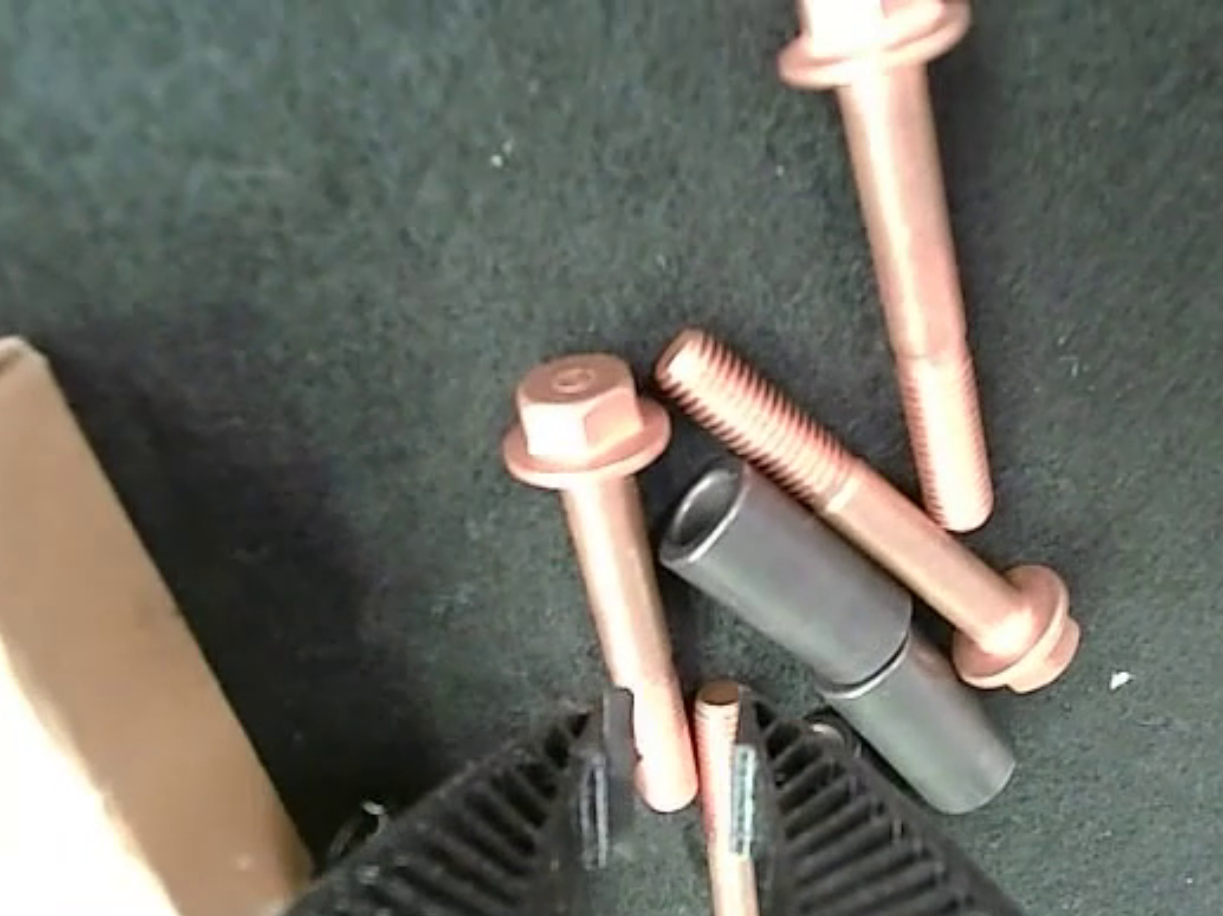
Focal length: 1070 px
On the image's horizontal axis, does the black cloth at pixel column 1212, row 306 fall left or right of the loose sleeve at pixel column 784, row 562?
right
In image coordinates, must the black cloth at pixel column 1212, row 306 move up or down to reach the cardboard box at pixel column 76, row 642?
down
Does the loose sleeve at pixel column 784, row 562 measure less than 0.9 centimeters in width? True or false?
False.
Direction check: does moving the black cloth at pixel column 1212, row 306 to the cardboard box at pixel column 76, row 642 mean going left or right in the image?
left
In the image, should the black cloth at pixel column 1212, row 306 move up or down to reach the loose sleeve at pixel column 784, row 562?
down
